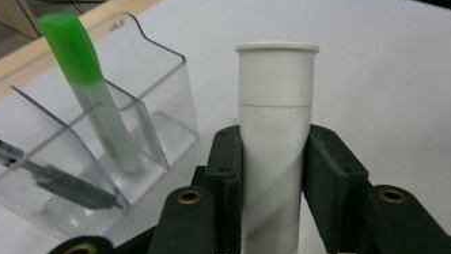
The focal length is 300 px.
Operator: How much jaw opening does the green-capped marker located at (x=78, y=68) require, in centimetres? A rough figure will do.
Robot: Approximately 2 centimetres
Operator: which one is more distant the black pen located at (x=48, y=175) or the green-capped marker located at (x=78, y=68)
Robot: The green-capped marker
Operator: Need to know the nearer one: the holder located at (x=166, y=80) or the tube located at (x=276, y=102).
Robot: The tube
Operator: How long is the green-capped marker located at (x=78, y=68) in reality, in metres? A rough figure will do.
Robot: Approximately 0.11 metres
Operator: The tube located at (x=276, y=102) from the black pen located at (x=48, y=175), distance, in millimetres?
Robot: Approximately 131 millimetres
